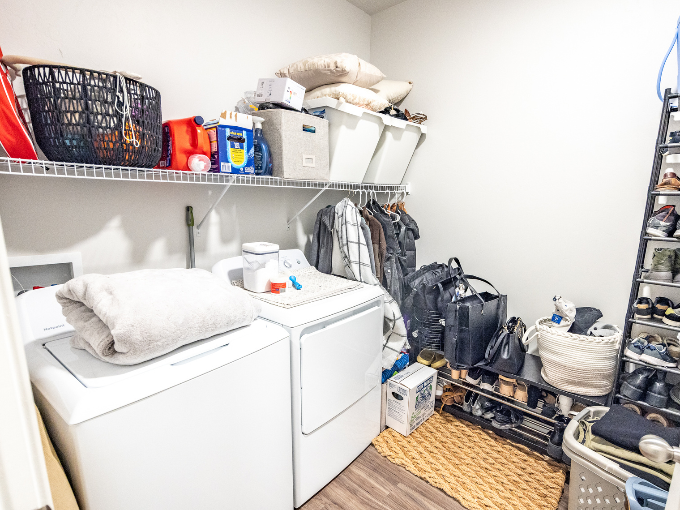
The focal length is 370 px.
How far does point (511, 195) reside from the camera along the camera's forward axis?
2.15 m

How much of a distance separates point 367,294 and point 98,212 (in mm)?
1198

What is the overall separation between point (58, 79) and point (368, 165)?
4.87ft

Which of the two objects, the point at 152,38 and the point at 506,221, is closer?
the point at 152,38

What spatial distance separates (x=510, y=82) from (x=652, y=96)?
2.25 ft

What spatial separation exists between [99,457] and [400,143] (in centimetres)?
211

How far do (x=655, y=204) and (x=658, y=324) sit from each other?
58 cm

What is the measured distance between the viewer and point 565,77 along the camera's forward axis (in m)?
1.92

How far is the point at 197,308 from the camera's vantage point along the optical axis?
1.17 m

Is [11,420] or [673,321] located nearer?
[11,420]

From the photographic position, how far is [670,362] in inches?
60.2

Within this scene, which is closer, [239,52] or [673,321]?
[673,321]

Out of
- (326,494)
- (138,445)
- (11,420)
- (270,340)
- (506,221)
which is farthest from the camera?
(506,221)

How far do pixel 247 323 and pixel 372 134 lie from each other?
1.30 m

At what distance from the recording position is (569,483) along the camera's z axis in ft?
5.17

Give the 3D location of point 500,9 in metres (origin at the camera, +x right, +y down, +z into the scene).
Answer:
(0.91, -1.38, 2.10)

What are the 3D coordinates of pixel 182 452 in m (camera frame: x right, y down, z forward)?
(-0.45, 0.56, 1.05)

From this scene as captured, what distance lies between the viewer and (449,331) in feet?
6.46

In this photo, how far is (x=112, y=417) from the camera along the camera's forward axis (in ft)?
3.03

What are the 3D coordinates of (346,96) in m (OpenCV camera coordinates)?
(0.04, -0.82, 1.95)

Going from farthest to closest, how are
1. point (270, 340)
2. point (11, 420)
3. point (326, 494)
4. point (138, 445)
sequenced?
point (326, 494), point (270, 340), point (138, 445), point (11, 420)

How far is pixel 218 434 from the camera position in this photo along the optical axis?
3.75 ft

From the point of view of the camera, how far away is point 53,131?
1137mm
